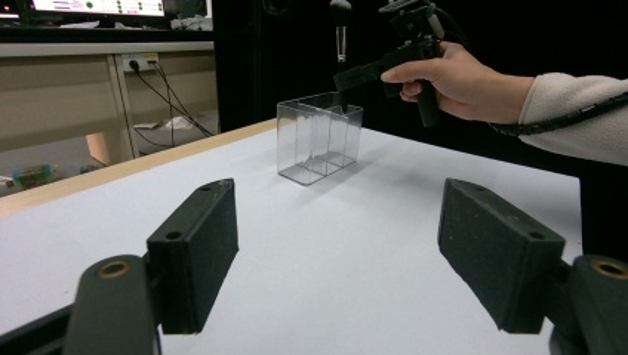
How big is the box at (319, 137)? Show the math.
Actual span ≈ 12.9 cm
Edge pixels: (319, 93), (319, 178)
Span in the image = 178 - 93 = 85 px
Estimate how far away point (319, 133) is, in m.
0.414
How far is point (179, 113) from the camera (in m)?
1.764
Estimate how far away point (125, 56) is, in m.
1.498
